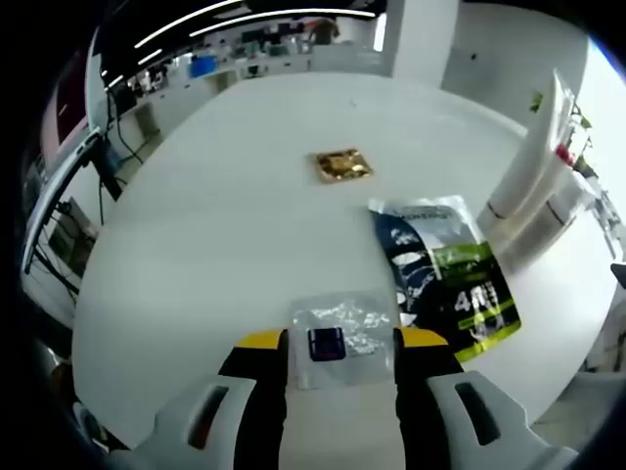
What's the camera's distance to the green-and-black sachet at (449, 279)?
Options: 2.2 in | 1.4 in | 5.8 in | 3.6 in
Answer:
5.8 in
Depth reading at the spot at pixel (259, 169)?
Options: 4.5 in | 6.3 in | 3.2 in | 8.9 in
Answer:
8.9 in
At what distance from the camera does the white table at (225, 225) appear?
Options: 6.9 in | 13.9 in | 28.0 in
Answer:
6.9 in
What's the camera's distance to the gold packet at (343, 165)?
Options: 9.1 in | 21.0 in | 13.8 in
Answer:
9.1 in
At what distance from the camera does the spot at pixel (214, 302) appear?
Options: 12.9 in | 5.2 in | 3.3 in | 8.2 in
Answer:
5.2 in
